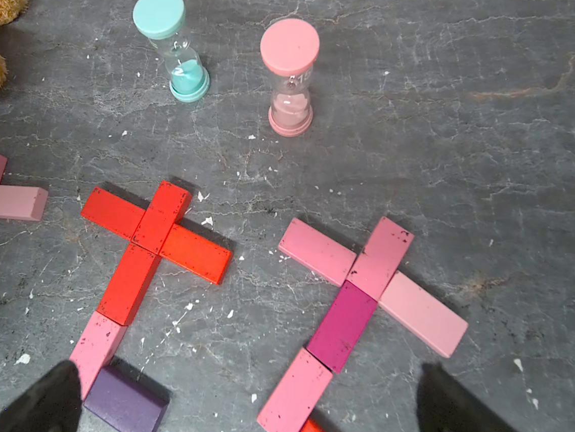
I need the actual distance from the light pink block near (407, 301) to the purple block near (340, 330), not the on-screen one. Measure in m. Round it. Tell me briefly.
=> My estimate is 0.06 m.
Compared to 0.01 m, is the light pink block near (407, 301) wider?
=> yes
